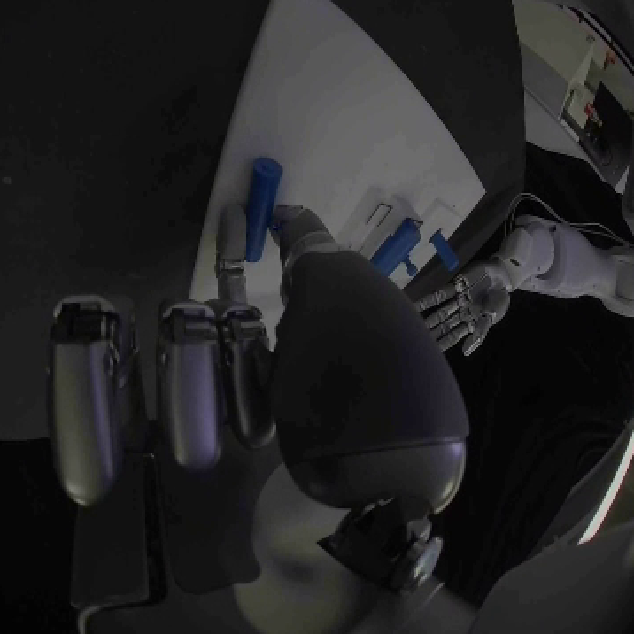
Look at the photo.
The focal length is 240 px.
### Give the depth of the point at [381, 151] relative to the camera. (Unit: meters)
Around 0.141m.

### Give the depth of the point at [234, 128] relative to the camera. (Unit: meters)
Around 0.086m.

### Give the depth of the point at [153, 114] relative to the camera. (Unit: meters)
Around 0.064m.

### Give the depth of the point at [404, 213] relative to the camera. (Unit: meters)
Around 0.209m.

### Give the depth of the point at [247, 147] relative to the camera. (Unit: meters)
Around 0.096m.

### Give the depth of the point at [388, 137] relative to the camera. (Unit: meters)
Around 0.136m.

